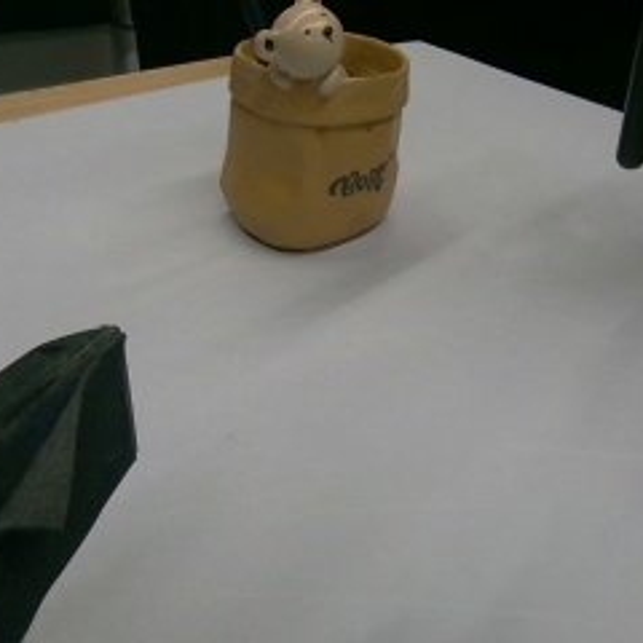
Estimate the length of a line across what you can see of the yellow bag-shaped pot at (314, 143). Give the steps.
Real span ≈ 7.4 cm
Opposite edges: (230, 116), (397, 137)
Span in pixels = √((397 - 230)² + (137 - 116)²) = 168 px
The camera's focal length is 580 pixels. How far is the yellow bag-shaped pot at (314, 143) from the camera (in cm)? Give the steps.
Distance = focal length · real span / span in pixels = 580 · 7.4 / 168 = 25.5 cm
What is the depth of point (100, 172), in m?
0.311
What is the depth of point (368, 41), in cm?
27.3
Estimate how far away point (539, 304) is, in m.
0.262
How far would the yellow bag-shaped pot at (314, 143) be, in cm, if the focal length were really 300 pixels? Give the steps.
Distance = focal length · real span / span in pixels = 300 · 7.4 / 168 = 13.2 cm
